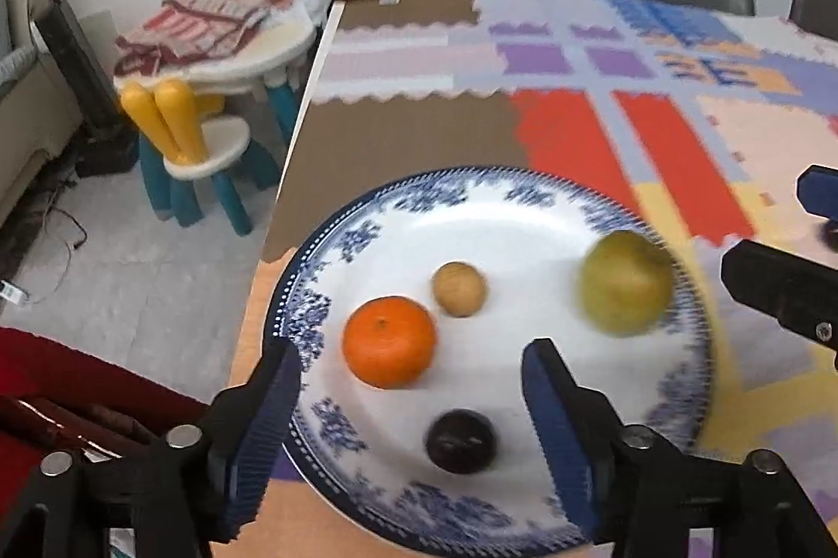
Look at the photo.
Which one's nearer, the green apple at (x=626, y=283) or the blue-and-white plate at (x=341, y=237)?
green apple

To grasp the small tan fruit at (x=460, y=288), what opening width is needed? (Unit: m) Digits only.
0.026

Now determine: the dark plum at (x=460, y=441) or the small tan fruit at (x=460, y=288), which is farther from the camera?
small tan fruit

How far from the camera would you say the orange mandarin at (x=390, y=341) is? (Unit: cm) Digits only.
18.1

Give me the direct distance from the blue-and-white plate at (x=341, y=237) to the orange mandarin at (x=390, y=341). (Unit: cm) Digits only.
8.6

